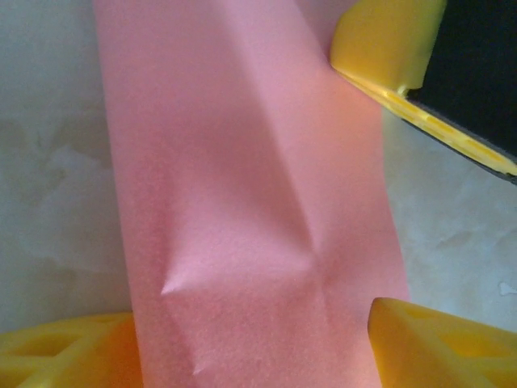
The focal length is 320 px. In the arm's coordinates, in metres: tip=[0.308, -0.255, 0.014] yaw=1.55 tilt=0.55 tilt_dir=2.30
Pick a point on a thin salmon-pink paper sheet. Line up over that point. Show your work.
Thin salmon-pink paper sheet: pixel (261, 244)
Going straight down, the gripper lands at: (250, 307)
Offset right in the image ≈ 0.004 m
Offset up in the image ≈ 0.019 m
Image right, in the arm's axes = (cos(yaw), sin(yaw)) = (cos(1.55), sin(1.55)) = (0.021, 1.000)
Image up, in the arm's axes = (-sin(yaw), cos(yaw)) = (-1.000, 0.021)
Move = offset right × image right + offset up × image up = 0.004 × (0.021, 1.000) + 0.019 × (-1.000, 0.021) = (-0.019, 0.004) m
New position = tip + move = (0.308, -0.255) + (-0.019, 0.004) = (0.289, -0.251) m
Length of the move = √((-0.019)² + 0.004²) = 0.019 m
Lined up before the move (within 0.02 m)? 0.019 < 0.02, so yes
